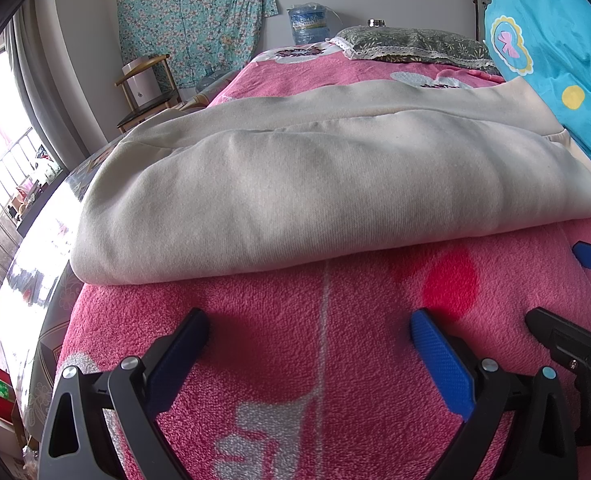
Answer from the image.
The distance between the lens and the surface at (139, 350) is 10.6 centimeters.
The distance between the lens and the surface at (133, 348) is 10.7 centimeters.
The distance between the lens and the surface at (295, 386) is 9.0 centimeters.
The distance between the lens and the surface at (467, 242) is 11.4 centimeters.
